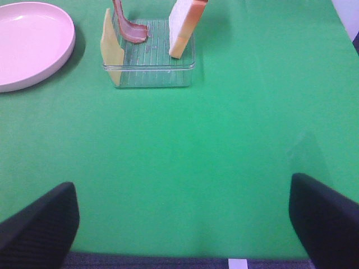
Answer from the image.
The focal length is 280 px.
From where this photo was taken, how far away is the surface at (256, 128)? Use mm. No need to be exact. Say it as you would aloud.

three hundred ninety-one millimetres

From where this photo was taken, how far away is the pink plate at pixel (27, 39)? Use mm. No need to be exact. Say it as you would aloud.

four hundred eighty-four millimetres

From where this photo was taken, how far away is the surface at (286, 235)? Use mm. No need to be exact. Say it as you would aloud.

three hundred twelve millimetres

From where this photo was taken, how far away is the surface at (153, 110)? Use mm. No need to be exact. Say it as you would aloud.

four hundred thirteen millimetres

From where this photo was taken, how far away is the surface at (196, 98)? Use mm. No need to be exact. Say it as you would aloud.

four hundred twenty-three millimetres

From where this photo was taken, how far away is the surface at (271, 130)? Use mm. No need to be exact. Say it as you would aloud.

three hundred eighty-nine millimetres

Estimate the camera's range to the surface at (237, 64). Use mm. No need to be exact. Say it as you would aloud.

four hundred sixty-two millimetres

